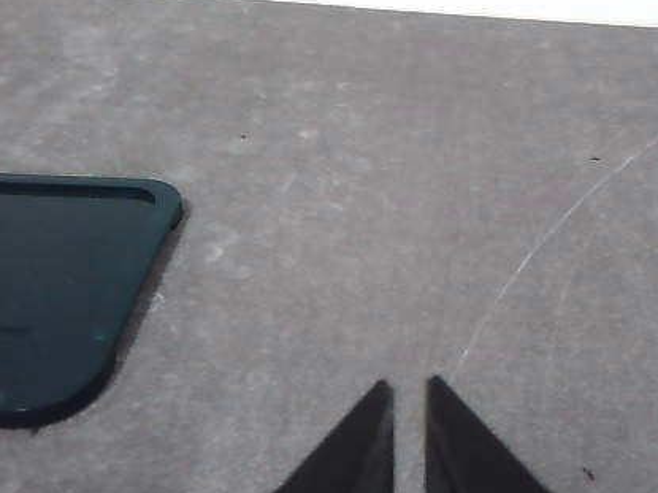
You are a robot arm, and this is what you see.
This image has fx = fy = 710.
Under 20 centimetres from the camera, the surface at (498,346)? No.
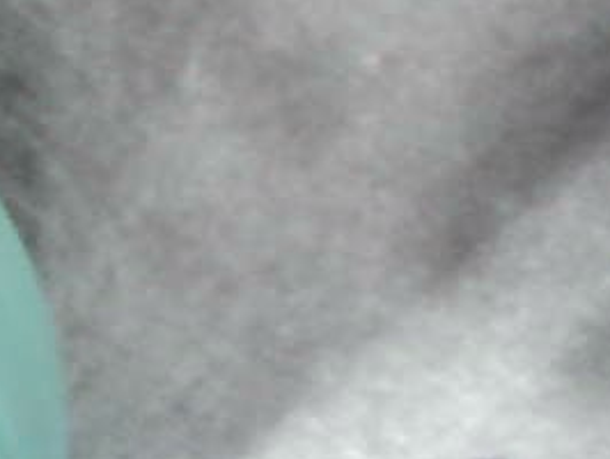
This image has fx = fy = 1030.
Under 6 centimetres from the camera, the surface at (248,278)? No.
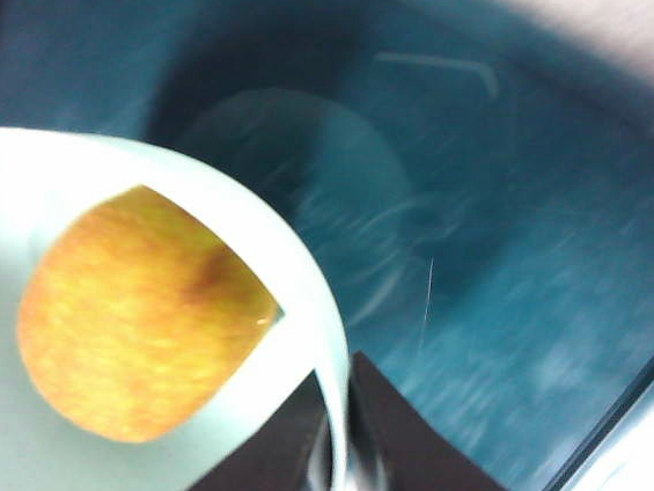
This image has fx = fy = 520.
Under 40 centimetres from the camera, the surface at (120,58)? Yes.
